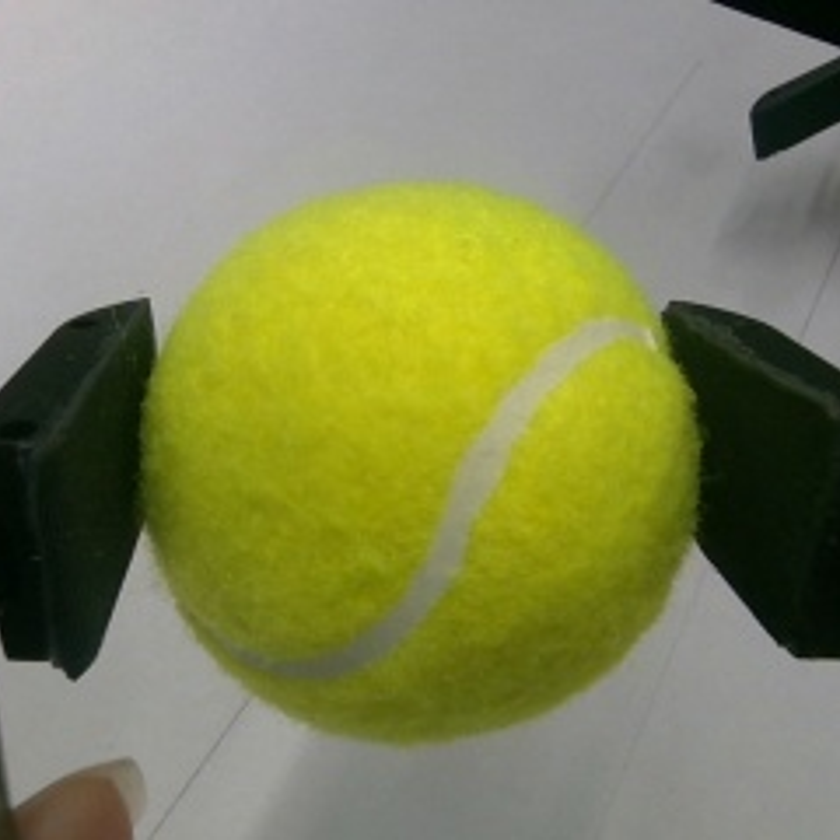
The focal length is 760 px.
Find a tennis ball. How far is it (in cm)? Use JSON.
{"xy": [421, 456], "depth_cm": 7.7}
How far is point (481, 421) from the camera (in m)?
0.08
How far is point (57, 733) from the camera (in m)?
0.19
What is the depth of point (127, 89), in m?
0.34
